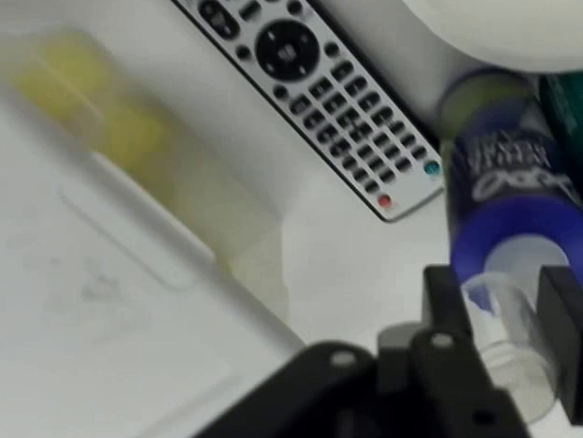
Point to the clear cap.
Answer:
(513, 361)

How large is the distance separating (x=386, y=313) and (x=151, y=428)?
0.515 ft

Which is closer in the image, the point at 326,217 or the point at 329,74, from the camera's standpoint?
the point at 329,74

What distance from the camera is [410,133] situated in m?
0.327

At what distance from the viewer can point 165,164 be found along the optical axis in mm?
371

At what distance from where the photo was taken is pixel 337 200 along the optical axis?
1.232 feet

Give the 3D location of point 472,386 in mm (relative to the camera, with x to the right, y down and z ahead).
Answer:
(28, 26, 104)

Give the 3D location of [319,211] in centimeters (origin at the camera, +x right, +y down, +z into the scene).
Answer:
(1.6, -0.4, 38.1)

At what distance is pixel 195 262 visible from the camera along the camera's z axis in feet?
0.864

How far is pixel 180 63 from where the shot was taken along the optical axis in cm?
35.0

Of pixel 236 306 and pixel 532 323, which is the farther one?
pixel 236 306

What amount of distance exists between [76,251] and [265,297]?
0.126 meters

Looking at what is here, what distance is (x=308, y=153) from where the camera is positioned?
0.364 meters

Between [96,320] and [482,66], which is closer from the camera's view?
[96,320]

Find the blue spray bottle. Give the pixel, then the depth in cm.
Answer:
(506,169), 23.4 cm

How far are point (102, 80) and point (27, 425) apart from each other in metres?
0.164

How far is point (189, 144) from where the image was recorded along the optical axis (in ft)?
1.219

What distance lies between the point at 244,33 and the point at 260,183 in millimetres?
89

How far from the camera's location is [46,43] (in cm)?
34.2

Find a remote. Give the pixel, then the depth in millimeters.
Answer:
(287, 51), 316 millimeters
